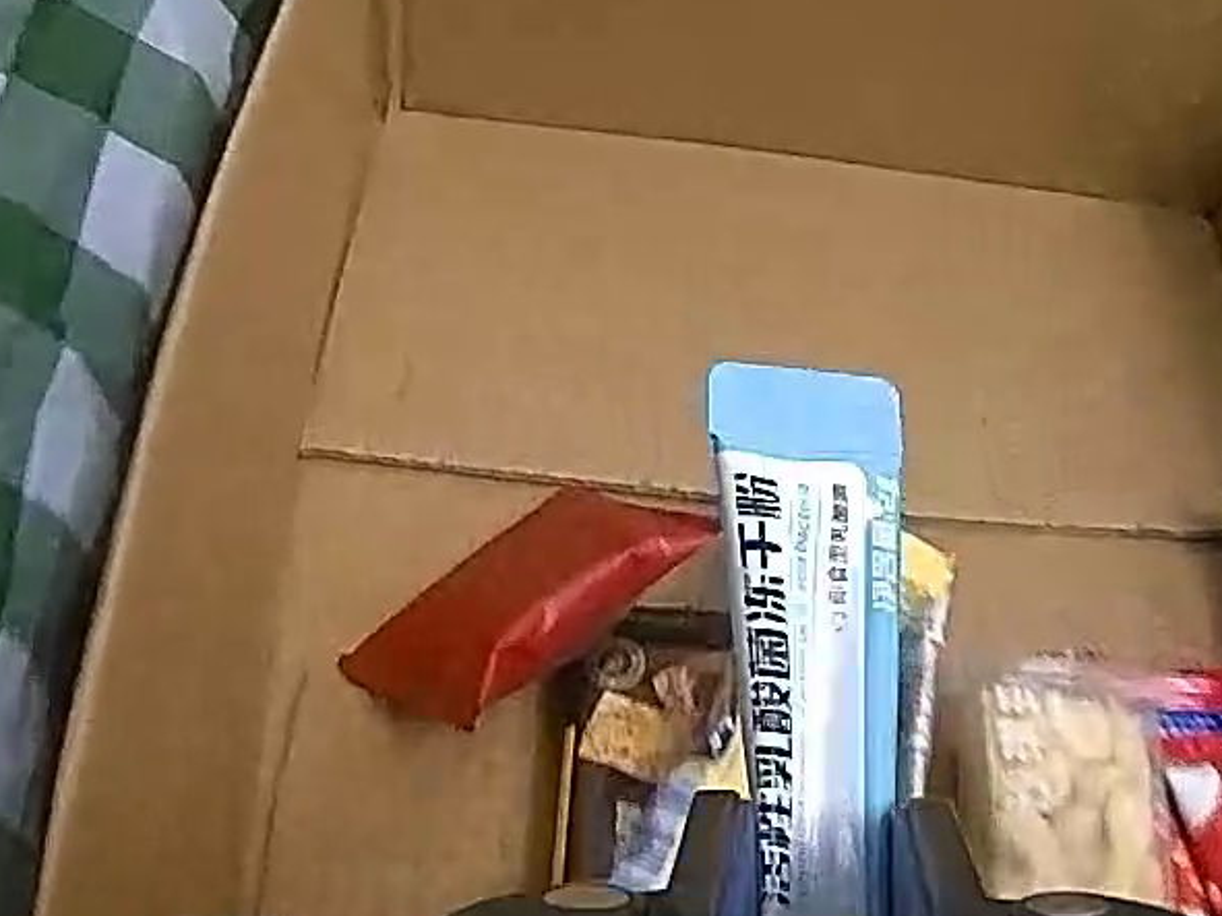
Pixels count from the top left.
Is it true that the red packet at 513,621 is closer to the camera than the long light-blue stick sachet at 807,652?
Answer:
no
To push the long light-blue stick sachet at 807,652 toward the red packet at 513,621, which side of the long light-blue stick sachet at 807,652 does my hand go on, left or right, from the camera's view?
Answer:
right
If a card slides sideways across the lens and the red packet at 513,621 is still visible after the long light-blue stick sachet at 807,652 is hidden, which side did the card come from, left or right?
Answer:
right
